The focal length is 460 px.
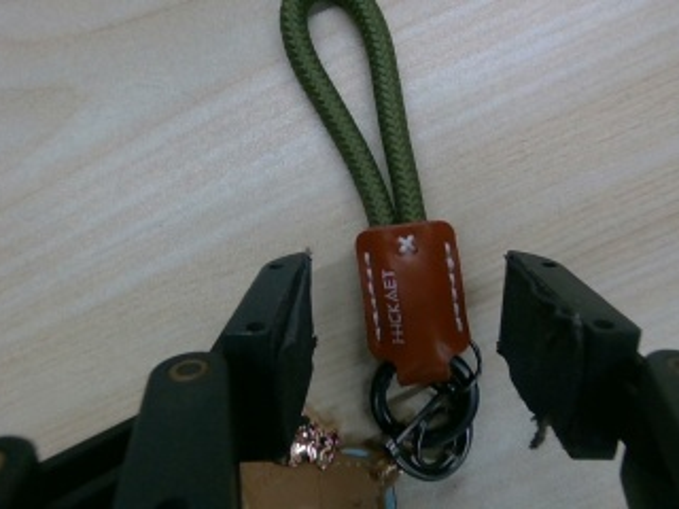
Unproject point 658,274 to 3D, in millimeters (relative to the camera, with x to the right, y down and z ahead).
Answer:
(90, 6, 123)

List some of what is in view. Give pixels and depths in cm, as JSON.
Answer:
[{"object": "keychain strap", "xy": [404, 255], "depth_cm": 11.0}]

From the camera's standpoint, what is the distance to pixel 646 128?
0.397 ft

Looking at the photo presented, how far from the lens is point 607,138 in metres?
0.122

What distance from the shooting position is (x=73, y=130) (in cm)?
12.5

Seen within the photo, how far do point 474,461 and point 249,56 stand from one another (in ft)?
0.412

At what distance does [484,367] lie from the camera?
124 millimetres

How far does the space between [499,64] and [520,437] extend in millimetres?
103

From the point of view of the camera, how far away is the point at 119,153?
12.4 centimetres

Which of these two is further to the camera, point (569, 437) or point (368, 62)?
point (368, 62)

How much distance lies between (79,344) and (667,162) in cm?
16.8

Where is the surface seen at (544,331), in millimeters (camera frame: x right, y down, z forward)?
(36, 14, 78)

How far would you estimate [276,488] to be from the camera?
0.399 feet

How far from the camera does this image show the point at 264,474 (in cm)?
12.1

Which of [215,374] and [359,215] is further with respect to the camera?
[359,215]

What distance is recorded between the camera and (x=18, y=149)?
125 millimetres

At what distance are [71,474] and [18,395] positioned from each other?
8.3 cm
